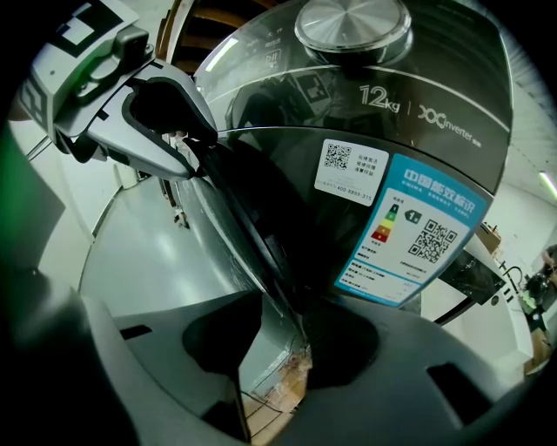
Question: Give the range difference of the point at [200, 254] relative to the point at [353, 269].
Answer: 90.9 cm

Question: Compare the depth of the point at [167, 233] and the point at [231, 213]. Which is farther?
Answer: The point at [167, 233]

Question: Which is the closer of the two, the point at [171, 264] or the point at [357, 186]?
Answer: The point at [357, 186]

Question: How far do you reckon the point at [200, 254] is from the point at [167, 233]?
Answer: 58.3 cm

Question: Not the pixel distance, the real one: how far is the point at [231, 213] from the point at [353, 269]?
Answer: 11.0 cm

